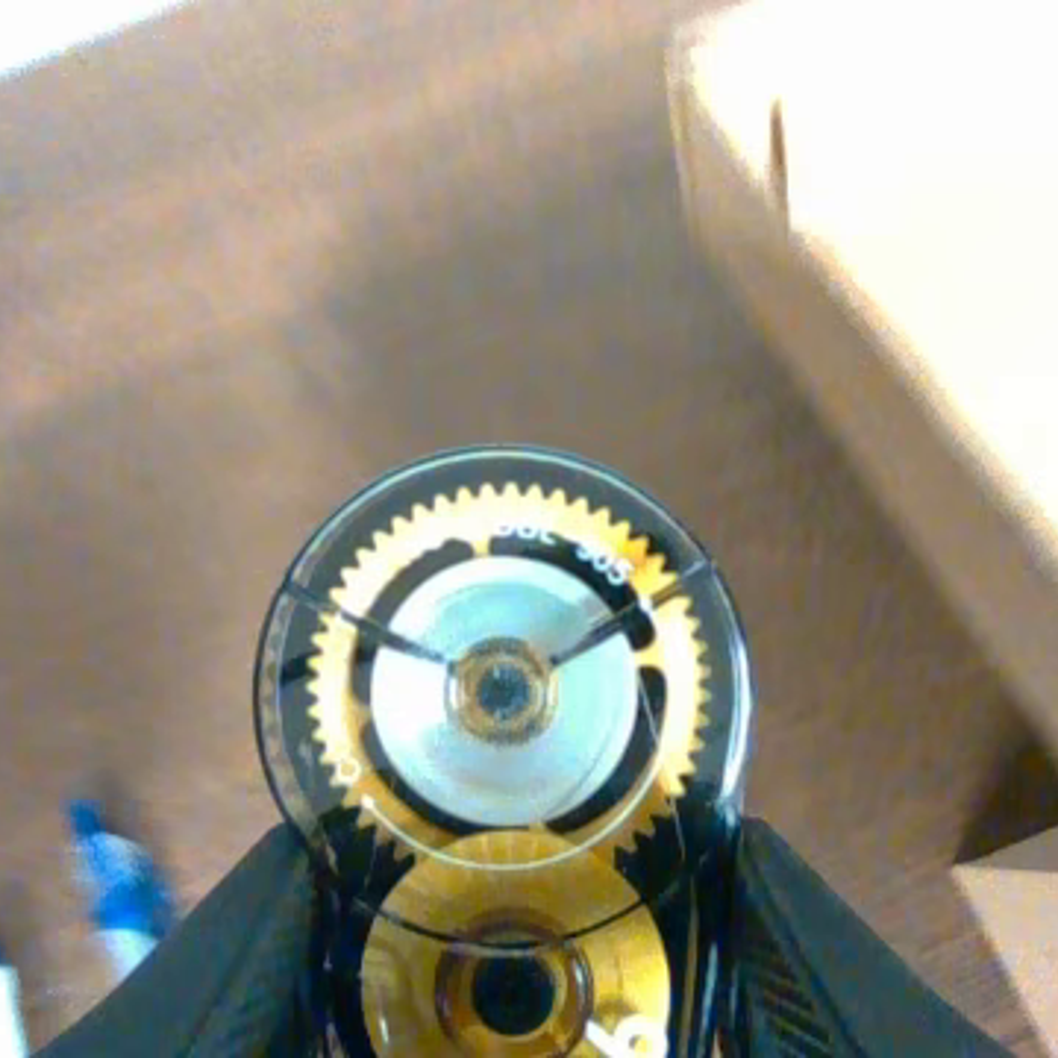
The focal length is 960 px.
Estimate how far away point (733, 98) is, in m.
0.180
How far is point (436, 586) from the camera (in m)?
0.097
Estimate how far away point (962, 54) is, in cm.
20.2
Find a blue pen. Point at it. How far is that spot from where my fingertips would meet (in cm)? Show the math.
Where the fingertips would meet: at (520, 869), depth ~ 9.5 cm
Blue pen: at (121, 883), depth ~ 23.8 cm
Ahead = object depth - fingertip depth = 23.8 - 9.5 = 14.3 cm
Right of the fingertips ~ -10.1 cm
Down from the fingertips ~ 5.4 cm
Total distance = sqrt(ahead**2 + right**2 + down**2) = sqrt(14.3**2 + (-10.1)**2 + 5.4**2) = 18.3 cm
